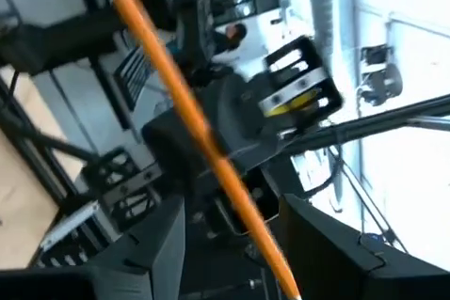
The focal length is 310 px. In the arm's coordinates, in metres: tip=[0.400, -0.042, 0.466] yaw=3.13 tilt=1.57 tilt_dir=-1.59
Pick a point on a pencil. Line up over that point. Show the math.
Pencil: at (184, 102)
Spot straight below the gripper: left of the image
Gap right in the image ≈ -0.031 m (measured parallel to the ground, though from here the point appears right of the landing spot)
Gap up in the image ≈ 0.056 m
Image right, in the arm's axes = (cos(yaw), sin(yaw)) = (cos(3.13), sin(3.13)) = (-1.000, 0.012)
Image up, in the arm's axes = (-sin(yaw), cos(yaw)) = (-0.012, -1.000)
Move = gap right * image right + gap up * image up = -0.031 * (-1.000, 0.012) + 0.056 * (-0.012, -1.000) = (0.030, -0.056) m
Goal = tip + move = (0.400, -0.042) + (0.030, -0.056) = (0.430, -0.098) m
Length of the move = sqrt(0.030^2 + (-0.056)^2) = 0.064 m
Lined up already (within 0.02 m)? 0.064 >= 0.02, so no
